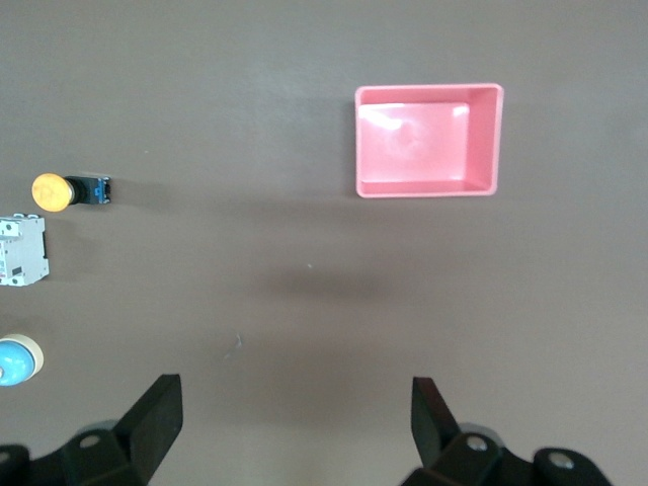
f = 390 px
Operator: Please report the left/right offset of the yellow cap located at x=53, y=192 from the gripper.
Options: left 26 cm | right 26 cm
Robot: left 26 cm
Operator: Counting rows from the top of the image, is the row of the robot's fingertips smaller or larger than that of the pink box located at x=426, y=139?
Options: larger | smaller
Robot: larger
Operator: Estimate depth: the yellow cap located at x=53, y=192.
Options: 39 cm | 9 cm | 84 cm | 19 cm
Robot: 39 cm
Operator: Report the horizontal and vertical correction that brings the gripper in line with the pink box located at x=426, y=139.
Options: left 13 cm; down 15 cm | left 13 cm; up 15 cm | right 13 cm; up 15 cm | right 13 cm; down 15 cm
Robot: right 13 cm; up 15 cm
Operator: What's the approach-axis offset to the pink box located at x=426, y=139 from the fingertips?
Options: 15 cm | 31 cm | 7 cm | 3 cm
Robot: 31 cm
